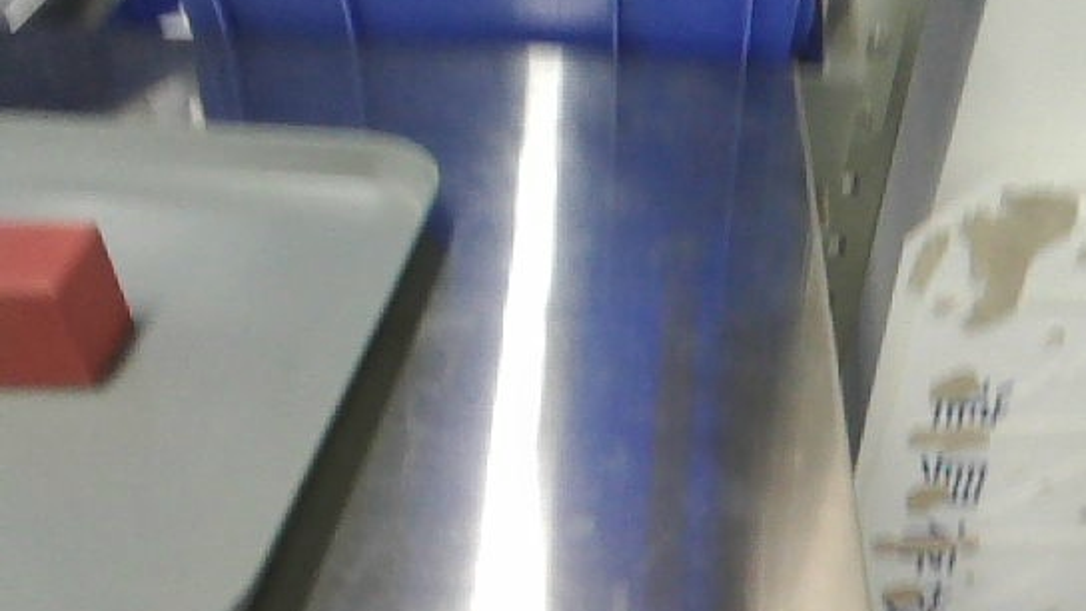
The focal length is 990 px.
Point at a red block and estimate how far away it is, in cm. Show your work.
Location: (64, 310)
Endpoints: (66, 224), (66, 386)
Size in pixels = 386 - 224 = 162 px
Actual size ≈ 4.6 cm
Depth = focal length · actual size / size in pixels = 990 · 4.6 / 162 = 28.1 cm
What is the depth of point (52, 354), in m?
0.277
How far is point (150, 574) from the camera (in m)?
0.239
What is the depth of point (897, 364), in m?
0.858
